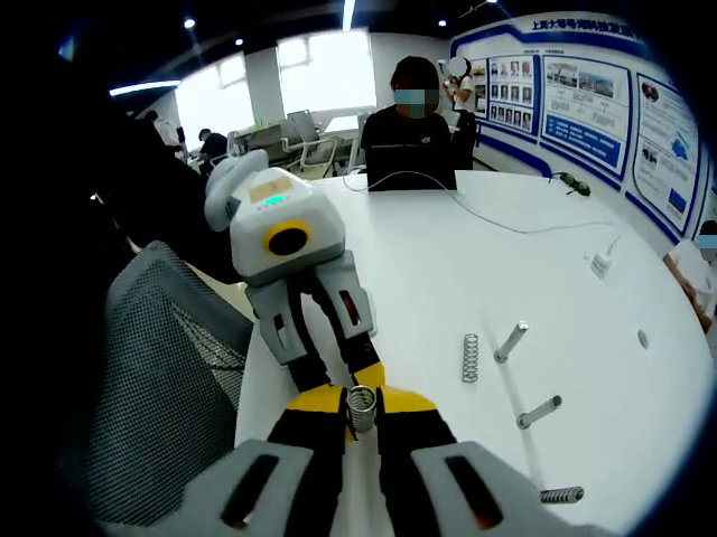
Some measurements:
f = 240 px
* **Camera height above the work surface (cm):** 21.9
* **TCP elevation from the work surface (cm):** 8.9
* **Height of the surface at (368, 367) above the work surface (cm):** 7.4
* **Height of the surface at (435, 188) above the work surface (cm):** 0.0
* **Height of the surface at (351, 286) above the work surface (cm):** 10.2
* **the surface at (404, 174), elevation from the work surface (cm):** 3.9
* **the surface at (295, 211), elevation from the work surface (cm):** 16.9
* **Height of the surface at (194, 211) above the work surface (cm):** 15.3
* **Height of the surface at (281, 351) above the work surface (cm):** 9.0
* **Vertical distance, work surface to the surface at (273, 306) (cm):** 10.4
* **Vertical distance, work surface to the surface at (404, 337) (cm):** 0.0
